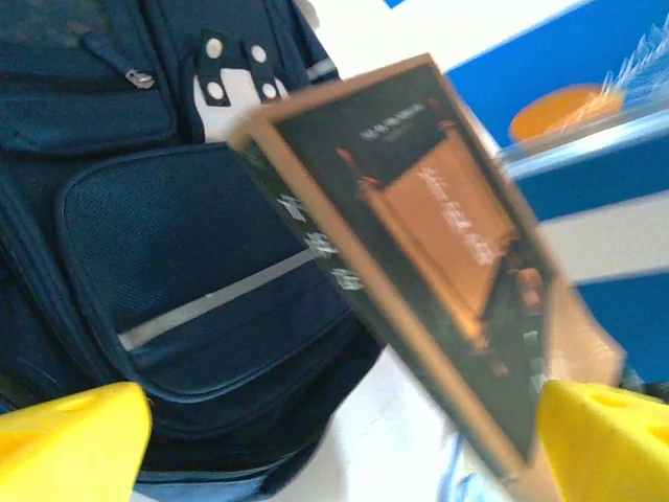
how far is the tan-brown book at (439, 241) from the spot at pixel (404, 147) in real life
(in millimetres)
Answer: 40mm
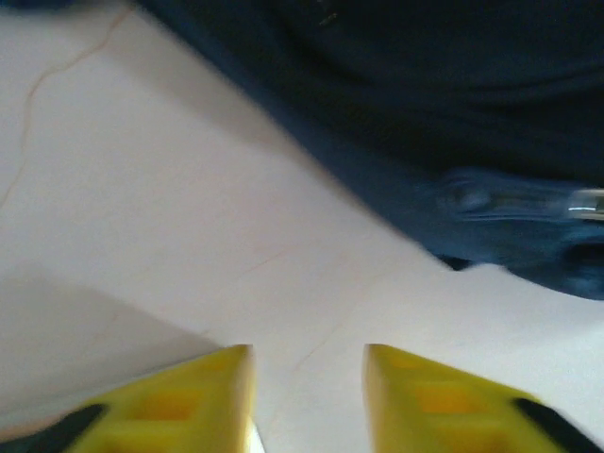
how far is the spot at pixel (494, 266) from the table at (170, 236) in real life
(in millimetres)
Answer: 142mm
